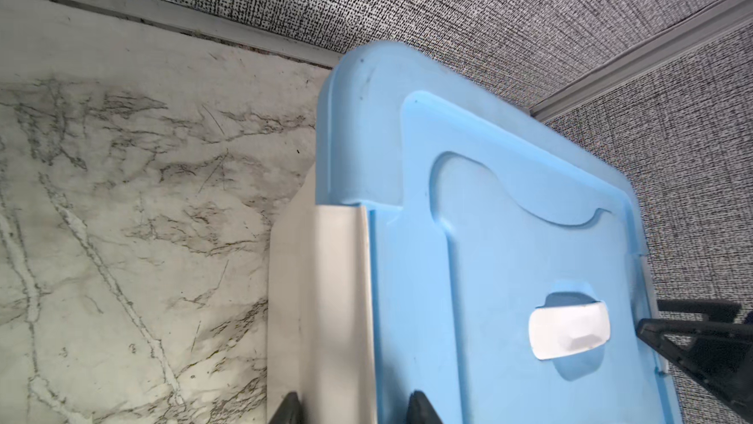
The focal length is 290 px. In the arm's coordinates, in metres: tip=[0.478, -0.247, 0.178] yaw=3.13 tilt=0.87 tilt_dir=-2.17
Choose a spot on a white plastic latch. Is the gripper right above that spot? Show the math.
White plastic latch: pixel (340, 294)
Spot straight below the gripper: (352, 411)
Gap right in the picture ≈ -0.012 m
Gap up in the picture ≈ 0.035 m
Picture right, in the arm's axes = (cos(yaw), sin(yaw)) = (cos(3.13), sin(3.13)) = (-1.000, 0.012)
Picture up, in the arm's axes = (-sin(yaw), cos(yaw)) = (-0.012, -1.000)
Move = gap right × picture right + gap up × picture up = -0.012 × (-1.000, 0.012) + 0.035 × (-0.012, -1.000) = (0.012, -0.035) m
Target = tip + move = (0.478, -0.247) + (0.012, -0.035) = (0.490, -0.282) m
Length of the move = √(0.012² + (-0.035)²) = 0.037 m
Lined up (within 0.02 m)? 0.037 ≥ 0.02, so no
